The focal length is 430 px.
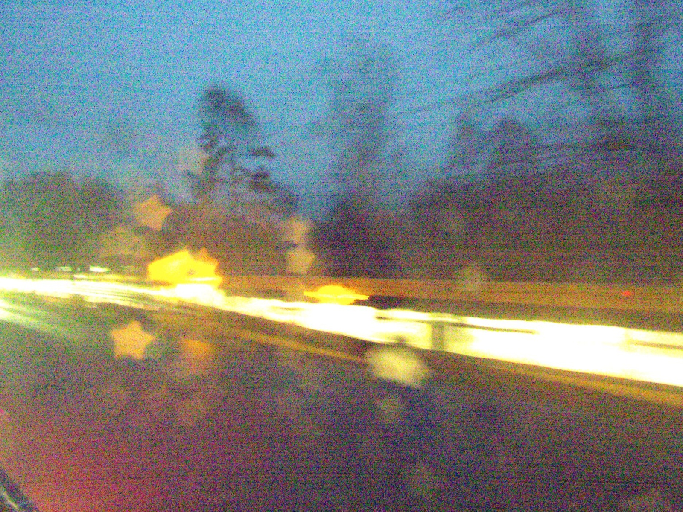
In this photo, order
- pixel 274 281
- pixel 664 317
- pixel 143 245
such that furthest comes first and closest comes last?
pixel 143 245
pixel 274 281
pixel 664 317

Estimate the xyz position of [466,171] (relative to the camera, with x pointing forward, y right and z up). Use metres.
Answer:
(36.50, 10.58, 7.00)

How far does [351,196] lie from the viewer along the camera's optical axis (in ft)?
97.0

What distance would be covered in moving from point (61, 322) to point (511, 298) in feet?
37.4

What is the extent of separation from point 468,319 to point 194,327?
1373 cm

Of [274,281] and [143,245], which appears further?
[143,245]

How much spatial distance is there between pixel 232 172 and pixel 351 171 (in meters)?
22.2

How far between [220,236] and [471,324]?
4544cm

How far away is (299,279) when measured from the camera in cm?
1548

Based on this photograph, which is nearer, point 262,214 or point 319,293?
point 319,293

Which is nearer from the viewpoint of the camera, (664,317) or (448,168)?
(664,317)

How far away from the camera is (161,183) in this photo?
198ft

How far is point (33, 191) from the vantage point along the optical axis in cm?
7737

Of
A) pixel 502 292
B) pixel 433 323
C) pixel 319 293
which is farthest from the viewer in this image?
pixel 319 293

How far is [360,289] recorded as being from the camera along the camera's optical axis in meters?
13.8

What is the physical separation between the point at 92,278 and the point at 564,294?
92.4 ft

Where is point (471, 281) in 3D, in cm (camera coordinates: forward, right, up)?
(1148, 346, -67)

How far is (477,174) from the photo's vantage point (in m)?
36.5

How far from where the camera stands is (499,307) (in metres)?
11.1

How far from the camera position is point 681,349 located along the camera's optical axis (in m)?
8.68

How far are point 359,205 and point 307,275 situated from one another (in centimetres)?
1737

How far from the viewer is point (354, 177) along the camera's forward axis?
1277 inches

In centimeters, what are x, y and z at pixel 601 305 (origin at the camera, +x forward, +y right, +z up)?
(958, 571, -107)
